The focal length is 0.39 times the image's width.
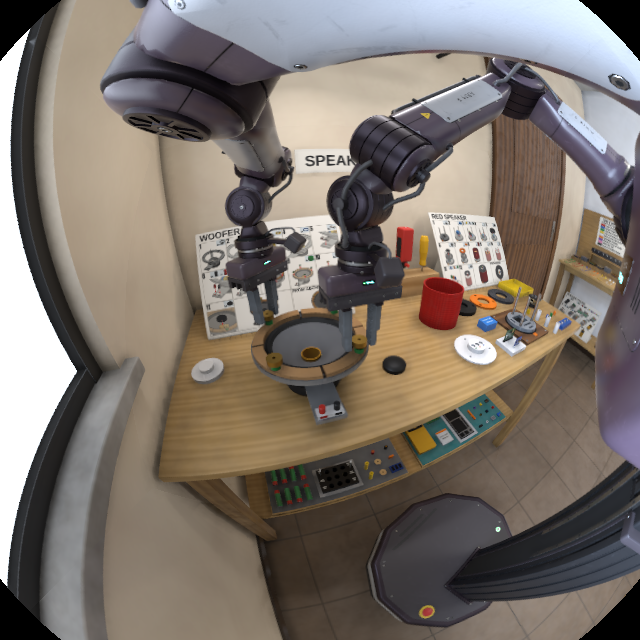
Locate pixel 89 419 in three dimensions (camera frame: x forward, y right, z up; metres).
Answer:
(0.212, -0.311, -0.134)

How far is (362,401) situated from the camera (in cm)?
43.7

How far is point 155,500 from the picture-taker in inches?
10.60

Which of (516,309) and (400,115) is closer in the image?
(400,115)

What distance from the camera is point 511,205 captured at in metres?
0.923

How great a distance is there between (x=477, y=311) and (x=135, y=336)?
35.75 inches

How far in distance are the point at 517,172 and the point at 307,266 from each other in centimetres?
122.4

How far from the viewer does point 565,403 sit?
1072 millimetres

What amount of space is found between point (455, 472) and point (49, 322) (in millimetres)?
1484

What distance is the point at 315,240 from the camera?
686 millimetres

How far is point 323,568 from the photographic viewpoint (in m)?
0.626

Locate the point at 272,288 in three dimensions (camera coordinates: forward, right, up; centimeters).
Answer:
(46.2, -9.0, 6.0)

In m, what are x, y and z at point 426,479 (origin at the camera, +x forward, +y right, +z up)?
(0.935, 0.506, -0.758)

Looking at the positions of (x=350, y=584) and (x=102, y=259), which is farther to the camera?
(x=350, y=584)

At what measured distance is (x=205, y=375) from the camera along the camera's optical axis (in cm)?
49.9

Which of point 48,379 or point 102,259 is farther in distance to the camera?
point 102,259

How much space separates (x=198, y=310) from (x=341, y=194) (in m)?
0.708

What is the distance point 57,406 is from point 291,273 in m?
0.613

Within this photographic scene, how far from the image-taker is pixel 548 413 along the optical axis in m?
1.059

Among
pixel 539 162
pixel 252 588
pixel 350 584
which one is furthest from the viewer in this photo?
pixel 539 162

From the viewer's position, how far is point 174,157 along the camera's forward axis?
54.0 cm

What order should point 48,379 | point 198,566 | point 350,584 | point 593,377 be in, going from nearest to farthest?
point 48,379 → point 198,566 → point 350,584 → point 593,377

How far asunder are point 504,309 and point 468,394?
1.532 ft
